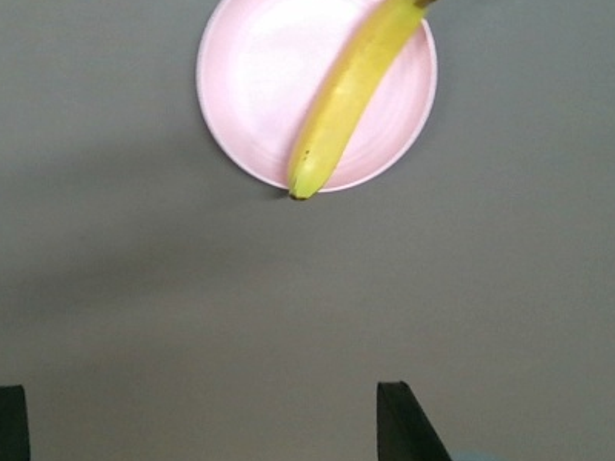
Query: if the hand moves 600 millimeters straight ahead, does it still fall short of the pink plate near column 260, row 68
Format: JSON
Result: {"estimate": false}
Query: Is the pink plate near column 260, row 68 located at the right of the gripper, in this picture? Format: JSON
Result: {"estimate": true}
